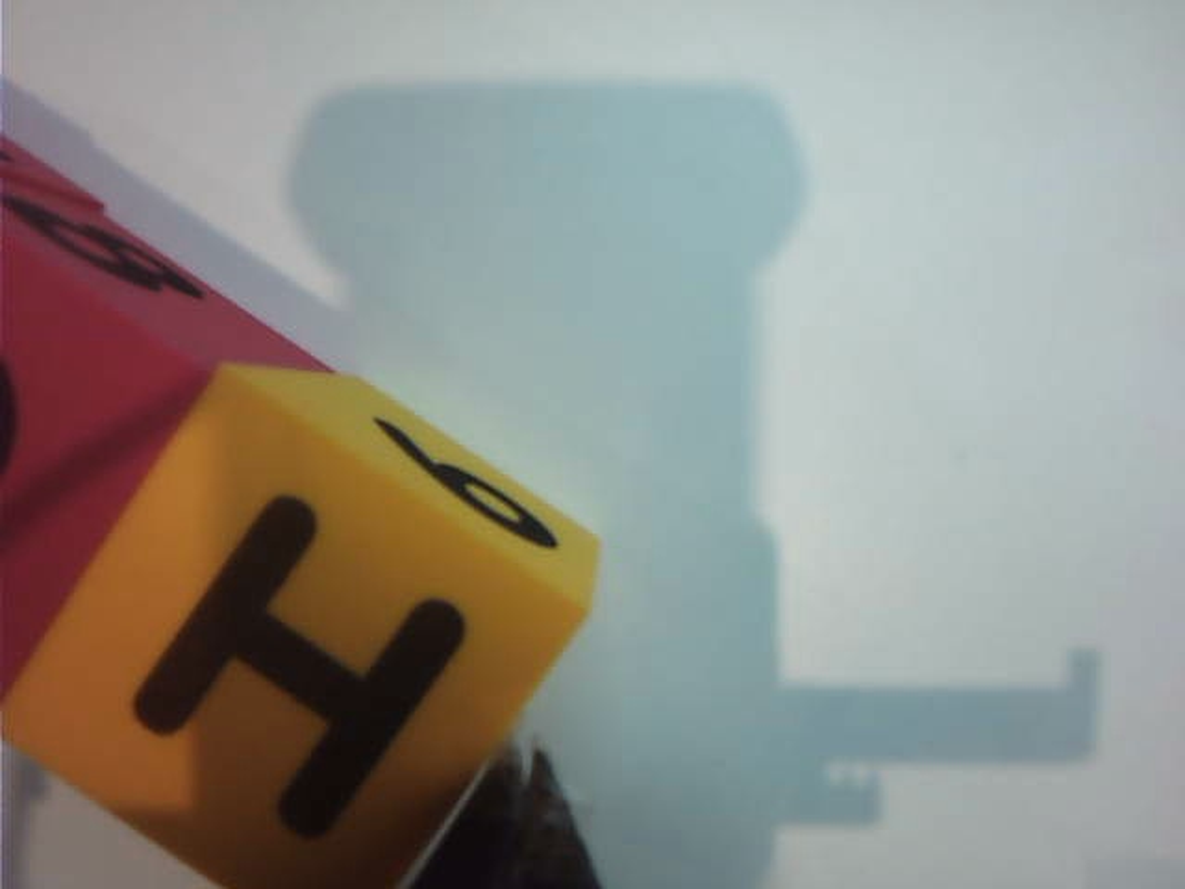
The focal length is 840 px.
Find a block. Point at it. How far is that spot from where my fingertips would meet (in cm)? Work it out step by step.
Where the fingertips would meet: at (524, 769), depth ≈ 9.6 cm
Block: at (323, 610), depth ≈ 9.4 cm
Forward = object depth − fingertip depth = 9.4 − 9.6 = -0.2 cm
Right of the fingertips ≈ -2.2 cm
Down from the fingertips ≈ -1.8 cm
Distance = √(forward² + right² + down²) = √((-0.2)² + (-2.2)² + (-1.8)²) = 2.8 cm
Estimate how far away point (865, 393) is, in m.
0.139
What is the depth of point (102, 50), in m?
0.138
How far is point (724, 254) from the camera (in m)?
0.138
